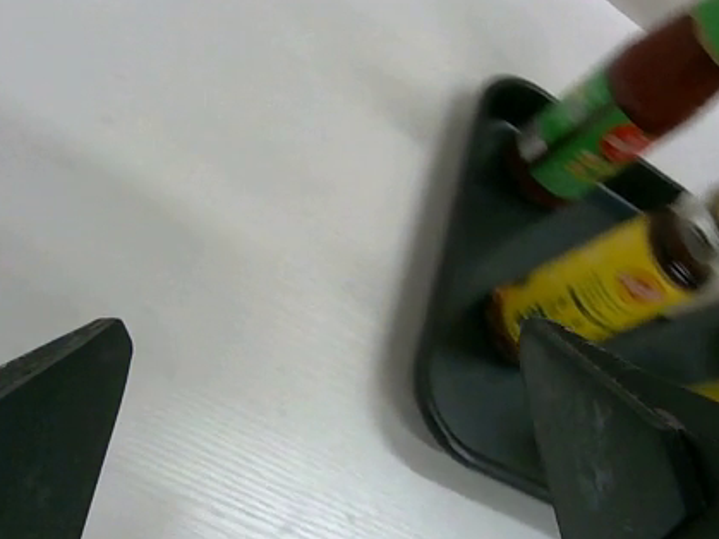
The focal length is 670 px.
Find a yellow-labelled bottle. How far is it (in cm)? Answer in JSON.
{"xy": [647, 266], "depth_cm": 26.2}
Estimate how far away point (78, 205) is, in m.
0.27
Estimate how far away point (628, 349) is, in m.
0.39
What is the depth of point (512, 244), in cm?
37.6
